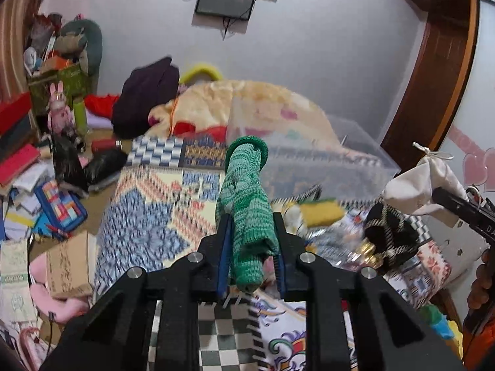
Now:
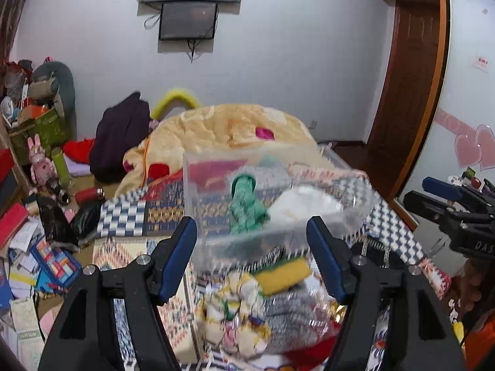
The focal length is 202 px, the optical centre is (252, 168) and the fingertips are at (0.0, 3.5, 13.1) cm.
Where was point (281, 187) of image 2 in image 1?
[311, 151]
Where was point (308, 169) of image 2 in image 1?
[331, 146]
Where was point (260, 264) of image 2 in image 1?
[300, 198]
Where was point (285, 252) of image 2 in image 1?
[320, 193]
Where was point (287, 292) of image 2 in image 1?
[325, 227]
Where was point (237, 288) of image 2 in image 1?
[281, 213]
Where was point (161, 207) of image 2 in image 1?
[199, 145]
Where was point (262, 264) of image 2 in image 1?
[302, 198]
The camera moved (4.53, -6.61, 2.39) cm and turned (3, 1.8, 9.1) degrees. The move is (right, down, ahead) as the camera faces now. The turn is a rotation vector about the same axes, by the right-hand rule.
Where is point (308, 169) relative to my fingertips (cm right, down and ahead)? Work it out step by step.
Match in image 1: (331, 146)
Lens distortion: too large to triangulate
Depth ≈ 37.5 cm
Right of the camera = (x - centre x) × depth / focal length = (308 - 252) × 37.5 / 202 = 10.4 cm
Down from the camera = (y - centre y) × depth / focal length = (169 - 168) × 37.5 / 202 = 0.2 cm
Offset = (right, down, depth) - fingertips = (10.4, 0.2, 37.5) - (0.0, 3.5, 13.1) = (10.4, -3.3, 24.4) cm
Would closing now pinch that exact spot? no
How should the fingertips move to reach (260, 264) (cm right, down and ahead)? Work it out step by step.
Match in image 1: (300, 198)
Lens distortion: too large to triangulate
Depth ≈ 19.4 cm
Right of the camera ≈ 0.8 cm
Down from the camera ≈ 10.0 cm
Offset = (right, down, depth) - fingertips = (0.8, 10.0, 19.4) - (0.0, 3.5, 13.1) = (0.8, 6.5, 6.3) cm
Would closing now pinch that exact spot? no
